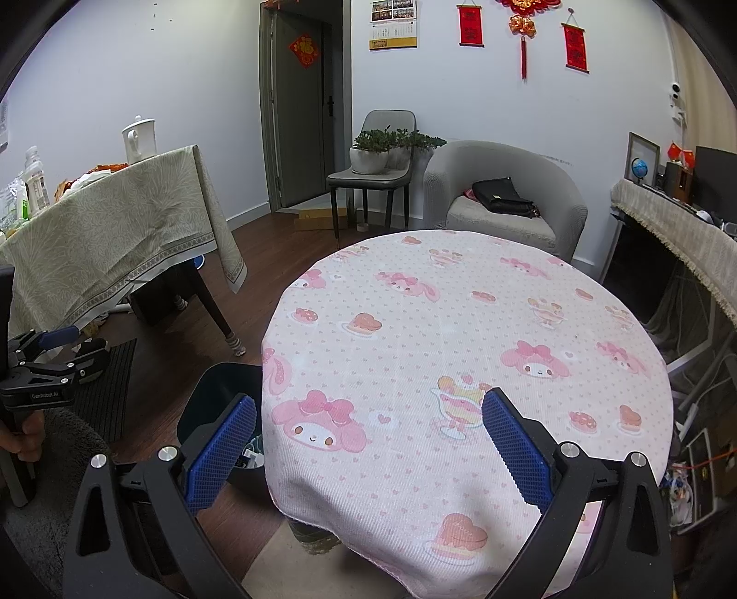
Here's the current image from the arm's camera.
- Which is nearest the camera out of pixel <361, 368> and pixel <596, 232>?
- The closer one is pixel <361, 368>.
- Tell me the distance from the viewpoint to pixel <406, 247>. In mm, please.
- 419 millimetres from the camera.
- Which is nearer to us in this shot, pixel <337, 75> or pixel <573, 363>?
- Pixel <573, 363>.
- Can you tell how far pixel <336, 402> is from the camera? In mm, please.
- Maybe 203 millimetres.
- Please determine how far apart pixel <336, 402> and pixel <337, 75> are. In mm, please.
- It comes to 3230 millimetres.
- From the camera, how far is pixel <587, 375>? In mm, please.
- About 207 millimetres.
